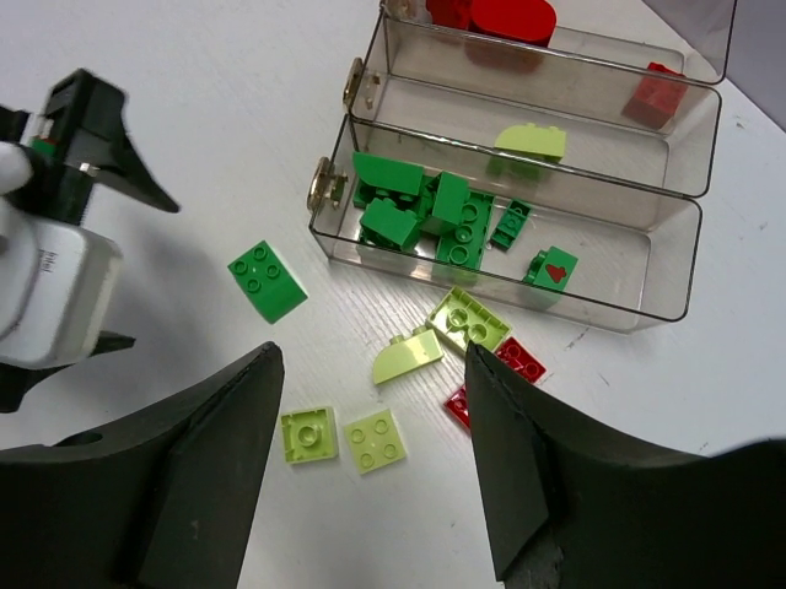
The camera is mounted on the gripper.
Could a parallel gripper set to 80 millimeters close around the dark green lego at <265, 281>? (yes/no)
yes
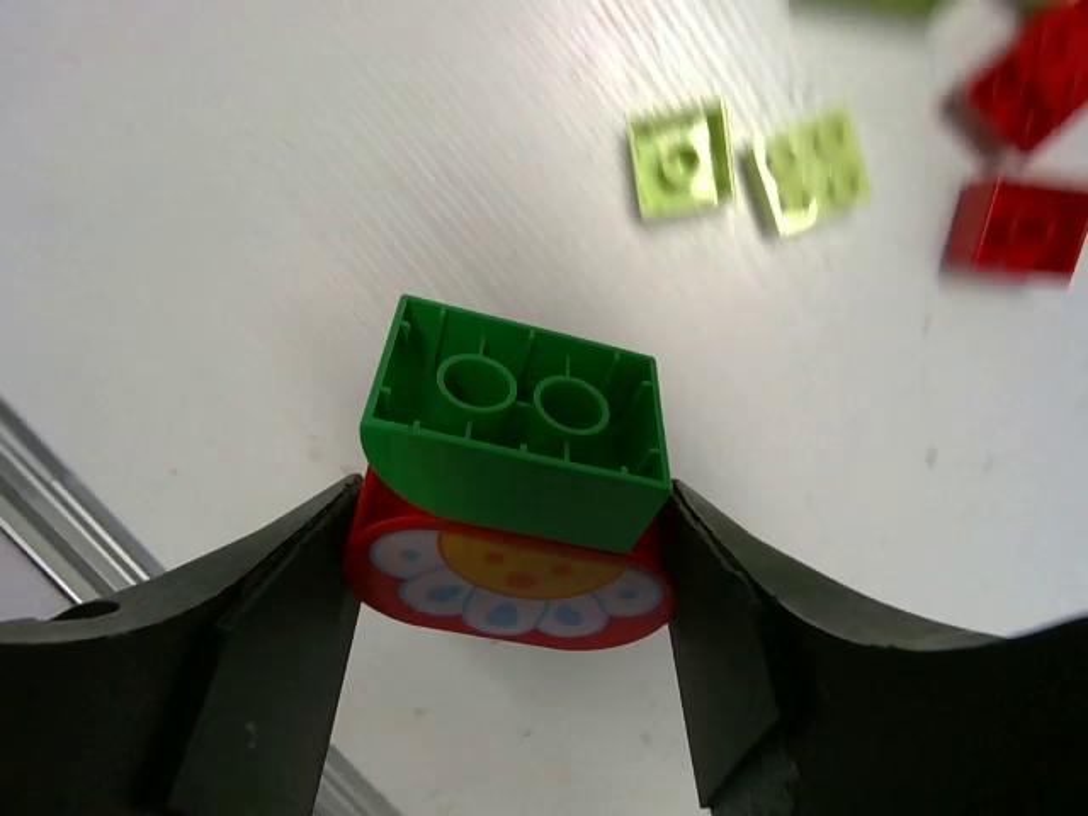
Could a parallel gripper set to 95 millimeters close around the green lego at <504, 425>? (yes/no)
yes
